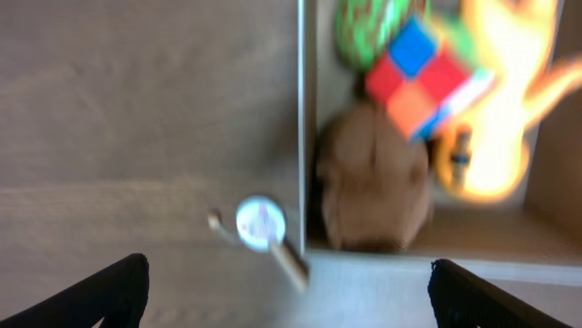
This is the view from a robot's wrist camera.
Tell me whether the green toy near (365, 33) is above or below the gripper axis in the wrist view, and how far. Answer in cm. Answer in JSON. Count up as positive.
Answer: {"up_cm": 6.5}
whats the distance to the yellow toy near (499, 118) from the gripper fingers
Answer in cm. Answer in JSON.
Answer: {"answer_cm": 16.6}
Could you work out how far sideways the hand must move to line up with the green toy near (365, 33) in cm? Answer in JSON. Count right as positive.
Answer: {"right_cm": 4.6}
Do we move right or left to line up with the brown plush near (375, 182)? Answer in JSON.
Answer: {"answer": "right"}
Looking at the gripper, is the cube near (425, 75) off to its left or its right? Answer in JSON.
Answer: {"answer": "right"}
